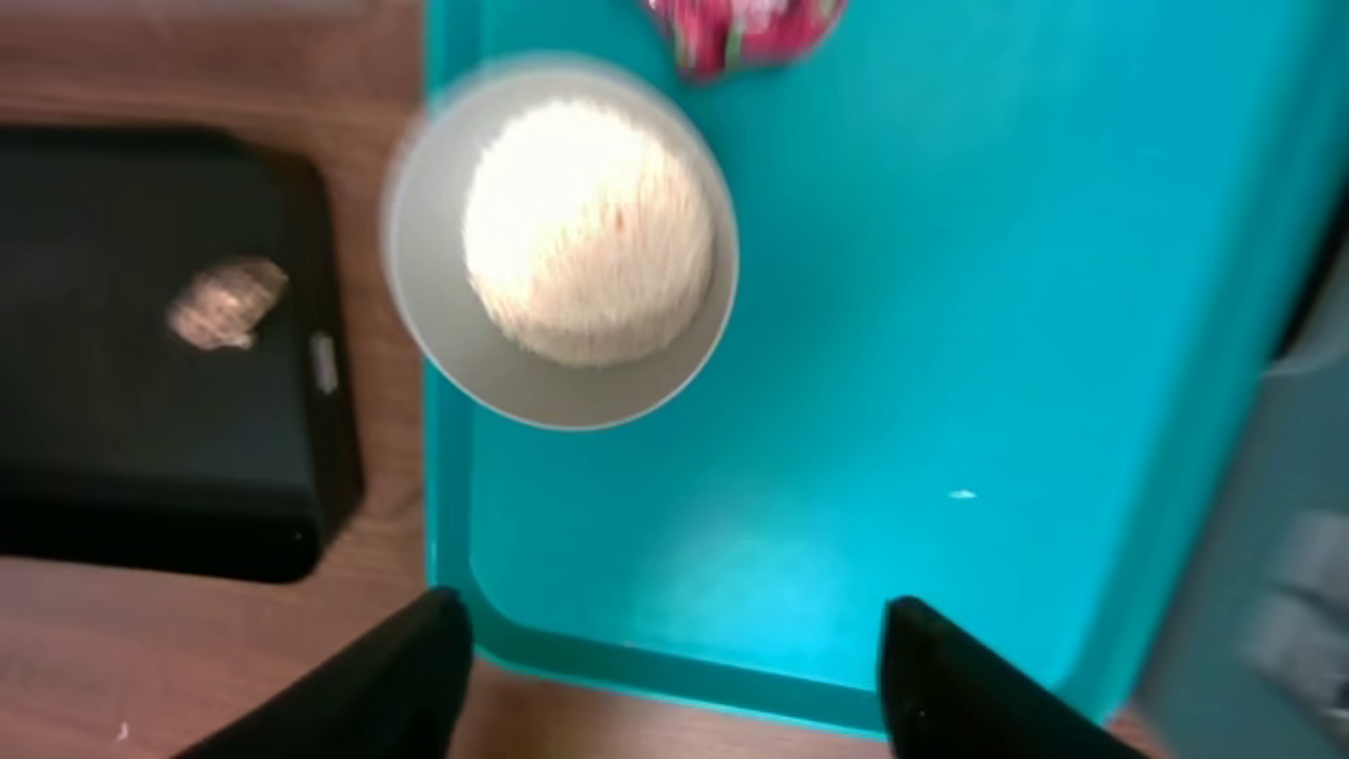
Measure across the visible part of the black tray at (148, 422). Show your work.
Actual size: about 18.9 cm
Edges: (181, 129), (181, 572)
Size in the image = 572 - 129 = 443 px
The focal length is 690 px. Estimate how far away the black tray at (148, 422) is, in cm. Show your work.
Distance = focal length * actual size / size in the image = 690 * 18.9 / 443 = 29.4 cm
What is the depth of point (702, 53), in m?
0.214
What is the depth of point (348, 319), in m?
0.294
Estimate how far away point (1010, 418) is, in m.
0.261
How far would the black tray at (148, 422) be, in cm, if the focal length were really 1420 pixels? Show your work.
Distance = focal length * actual size / size in the image = 1420 * 18.9 / 443 = 60.6 cm
